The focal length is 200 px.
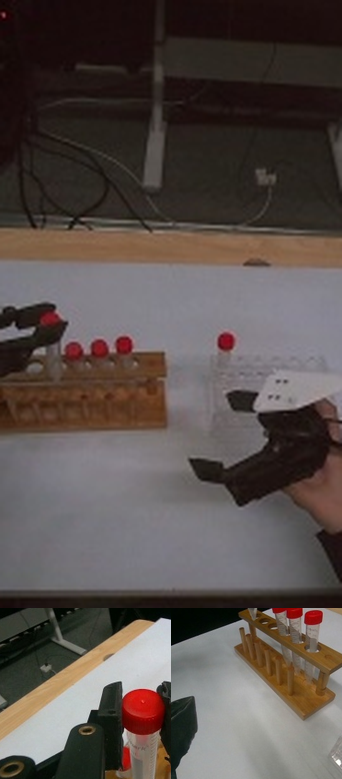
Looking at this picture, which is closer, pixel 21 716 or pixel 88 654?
pixel 21 716

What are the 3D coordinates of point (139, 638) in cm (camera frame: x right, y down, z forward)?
(15.9, -16.3, 57.4)

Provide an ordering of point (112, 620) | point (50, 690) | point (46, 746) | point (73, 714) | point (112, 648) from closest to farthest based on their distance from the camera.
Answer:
point (46, 746) < point (73, 714) < point (50, 690) < point (112, 648) < point (112, 620)

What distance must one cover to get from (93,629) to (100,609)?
51.9 cm

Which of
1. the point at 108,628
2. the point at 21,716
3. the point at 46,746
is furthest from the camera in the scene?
the point at 108,628

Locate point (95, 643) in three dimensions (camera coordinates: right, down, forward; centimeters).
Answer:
(10.3, -46.1, 185.0)

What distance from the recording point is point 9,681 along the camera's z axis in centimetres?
172.6

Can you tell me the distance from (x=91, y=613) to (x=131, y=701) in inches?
98.78

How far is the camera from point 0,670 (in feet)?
6.14

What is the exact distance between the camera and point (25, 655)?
6.512 feet

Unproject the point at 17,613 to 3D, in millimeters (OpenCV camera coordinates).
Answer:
(-522, -623, 1680)

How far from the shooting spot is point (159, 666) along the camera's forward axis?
0.46 m

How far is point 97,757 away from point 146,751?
1.65 inches

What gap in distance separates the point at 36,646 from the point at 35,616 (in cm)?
34.4

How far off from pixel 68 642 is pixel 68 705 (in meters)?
1.54

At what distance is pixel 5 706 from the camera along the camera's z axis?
150.2cm

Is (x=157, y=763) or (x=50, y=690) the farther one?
(x=50, y=690)

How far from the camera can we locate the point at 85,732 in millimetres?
70

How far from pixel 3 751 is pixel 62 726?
0.11m

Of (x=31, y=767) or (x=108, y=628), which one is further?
(x=108, y=628)

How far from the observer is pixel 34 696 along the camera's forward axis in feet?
1.71

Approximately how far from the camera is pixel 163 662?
1.547ft

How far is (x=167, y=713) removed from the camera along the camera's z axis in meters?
0.08
